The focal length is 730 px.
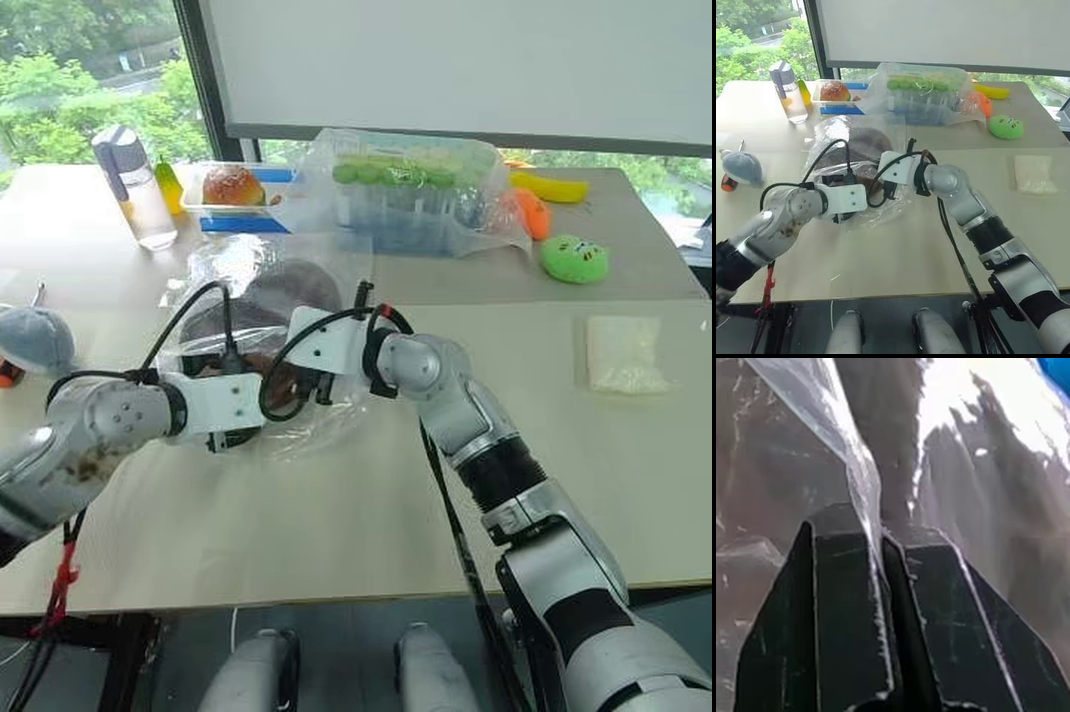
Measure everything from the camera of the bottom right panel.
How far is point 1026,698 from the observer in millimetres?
67

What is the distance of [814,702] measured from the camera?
0.213ft

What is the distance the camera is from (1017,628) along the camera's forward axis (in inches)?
3.00

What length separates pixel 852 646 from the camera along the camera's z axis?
69 mm

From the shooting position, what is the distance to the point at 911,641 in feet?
0.24

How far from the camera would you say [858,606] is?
7.4cm

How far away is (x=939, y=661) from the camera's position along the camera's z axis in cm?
6.9
